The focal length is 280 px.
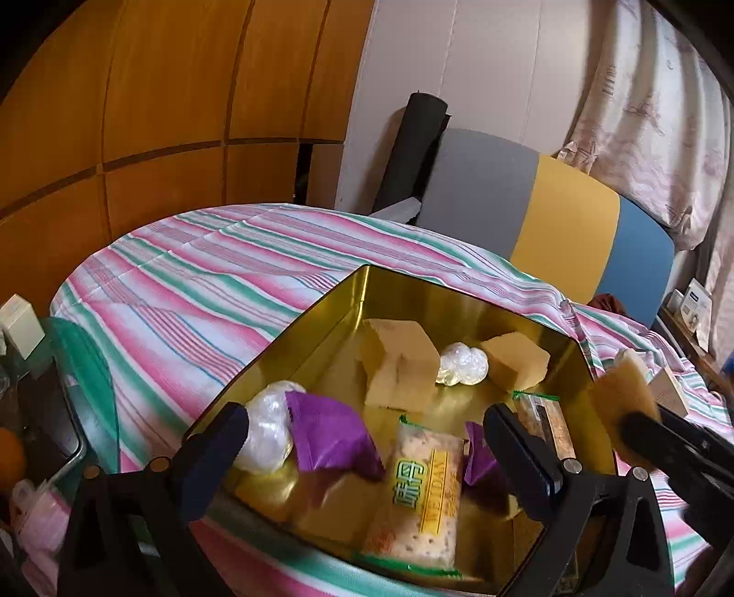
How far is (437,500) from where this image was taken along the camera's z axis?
13.2 centimetres

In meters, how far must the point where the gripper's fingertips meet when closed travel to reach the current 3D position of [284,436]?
0.06

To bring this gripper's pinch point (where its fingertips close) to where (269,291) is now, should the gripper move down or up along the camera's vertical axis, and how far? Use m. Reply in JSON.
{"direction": "up", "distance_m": 0.069}

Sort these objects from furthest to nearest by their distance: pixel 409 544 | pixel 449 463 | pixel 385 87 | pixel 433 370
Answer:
1. pixel 385 87
2. pixel 433 370
3. pixel 449 463
4. pixel 409 544

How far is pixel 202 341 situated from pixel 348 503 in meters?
0.19

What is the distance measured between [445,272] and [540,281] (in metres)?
0.22

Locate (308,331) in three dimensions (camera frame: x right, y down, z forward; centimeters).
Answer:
(-4.6, 0.9, 23.2)

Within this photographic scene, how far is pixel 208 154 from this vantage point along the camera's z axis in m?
0.57

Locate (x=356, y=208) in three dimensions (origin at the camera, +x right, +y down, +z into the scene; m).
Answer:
(-0.043, -0.583, 1.377)

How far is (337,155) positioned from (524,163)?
2.821 ft

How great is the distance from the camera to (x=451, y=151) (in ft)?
2.84

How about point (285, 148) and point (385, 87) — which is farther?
point (385, 87)

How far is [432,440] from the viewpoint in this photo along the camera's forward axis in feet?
0.55

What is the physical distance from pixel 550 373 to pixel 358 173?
4.272ft

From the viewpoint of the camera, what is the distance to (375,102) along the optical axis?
1034mm

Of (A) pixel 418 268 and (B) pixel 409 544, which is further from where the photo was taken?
(A) pixel 418 268

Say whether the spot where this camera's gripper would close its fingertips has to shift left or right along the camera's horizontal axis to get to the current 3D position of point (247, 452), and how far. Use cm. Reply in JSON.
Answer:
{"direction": "left", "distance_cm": 6.2}

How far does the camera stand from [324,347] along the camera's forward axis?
26.3cm

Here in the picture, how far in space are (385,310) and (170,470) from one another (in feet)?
0.95

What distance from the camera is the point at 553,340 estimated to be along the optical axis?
271mm

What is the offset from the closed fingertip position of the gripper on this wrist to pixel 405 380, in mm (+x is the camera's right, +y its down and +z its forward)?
(30, 8, 68)

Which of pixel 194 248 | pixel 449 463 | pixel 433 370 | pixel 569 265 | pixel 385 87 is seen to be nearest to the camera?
pixel 449 463

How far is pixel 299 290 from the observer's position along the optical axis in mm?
328

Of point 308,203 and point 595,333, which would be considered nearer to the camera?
point 595,333

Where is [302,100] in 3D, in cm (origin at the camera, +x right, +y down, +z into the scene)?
(-22.9, -80.4, 77.6)

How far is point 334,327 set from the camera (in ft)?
0.94

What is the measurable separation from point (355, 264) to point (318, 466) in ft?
1.07
